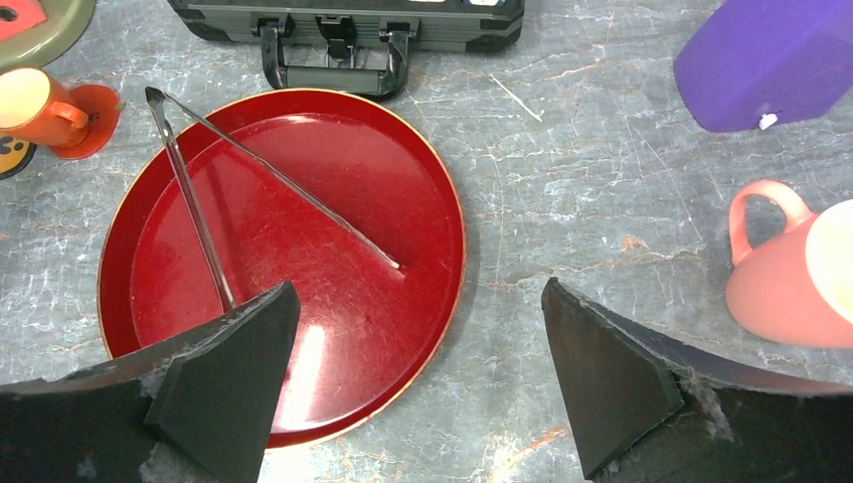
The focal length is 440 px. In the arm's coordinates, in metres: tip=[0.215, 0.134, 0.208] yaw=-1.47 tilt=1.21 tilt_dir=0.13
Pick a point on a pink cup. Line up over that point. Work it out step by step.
Pink cup: pixel (794, 292)
Spot straight below the gripper: (442, 343)
Gap right in the picture ~ 0.210 m
Gap up in the picture ~ 0.020 m
Picture right, in the arm's axes = (cos(yaw), sin(yaw)) = (cos(-1.47), sin(-1.47)) = (0.101, -0.995)
Picture up, in the arm's axes = (-sin(yaw), cos(yaw)) = (0.995, 0.101)
Move = gap right * picture right + gap up * picture up = 0.210 * (0.101, -0.995) + 0.020 * (0.995, 0.101) = (0.041, -0.207) m
New position = tip + move = (0.215, 0.134) + (0.041, -0.207) = (0.256, -0.073) m
Length of the move = sqrt(0.041**2 + (-0.207)**2) = 0.211 m
Lined up before moving (within 0.02 m)? 0.211 >= 0.02, so no
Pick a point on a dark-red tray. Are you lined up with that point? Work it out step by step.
Dark-red tray: pixel (401, 201)
Spot straight below the gripper: (442, 343)
Gap right in the picture ~ -0.034 m
Gap up in the picture ~ 0.122 m
Picture right, in the arm's axes = (cos(yaw), sin(yaw)) = (cos(-1.47), sin(-1.47)) = (0.101, -0.995)
Picture up, in the arm's axes = (-sin(yaw), cos(yaw)) = (0.995, 0.101)
Move = gap right * picture right + gap up * picture up = -0.034 * (0.101, -0.995) + 0.122 * (0.995, 0.101) = (0.118, 0.046) m
New position = tip + move = (0.215, 0.134) + (0.118, 0.046) = (0.333, 0.180) m
Length of the move = sqrt(0.118**2 + 0.046**2) = 0.127 m
Lined up (within 0.02 m)? 0.127 >= 0.02, so no
